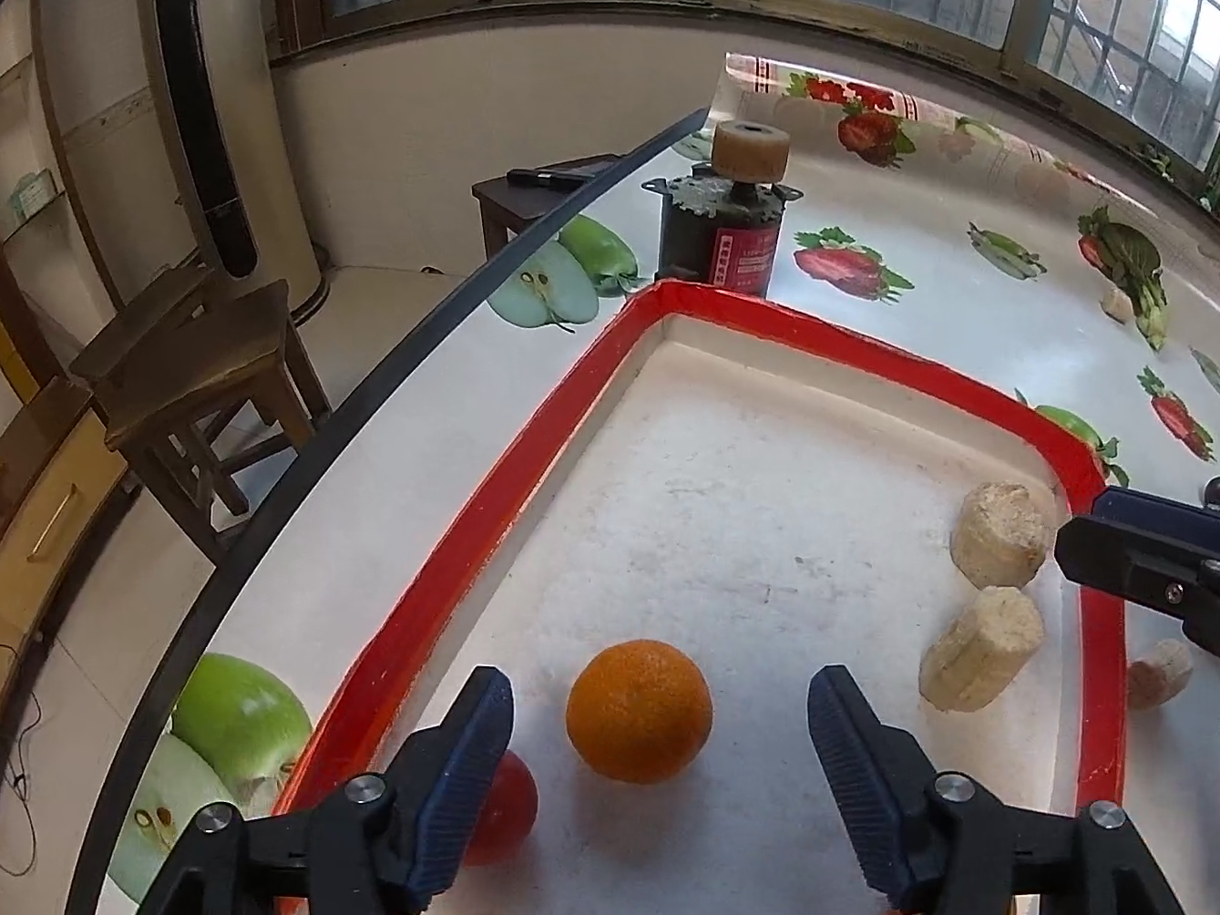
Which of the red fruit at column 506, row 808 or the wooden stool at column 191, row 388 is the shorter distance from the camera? the red fruit
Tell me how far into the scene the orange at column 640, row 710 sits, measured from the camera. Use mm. 121 mm
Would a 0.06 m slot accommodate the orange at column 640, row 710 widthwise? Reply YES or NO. YES
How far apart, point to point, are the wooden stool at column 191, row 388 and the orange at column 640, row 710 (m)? 0.911 m
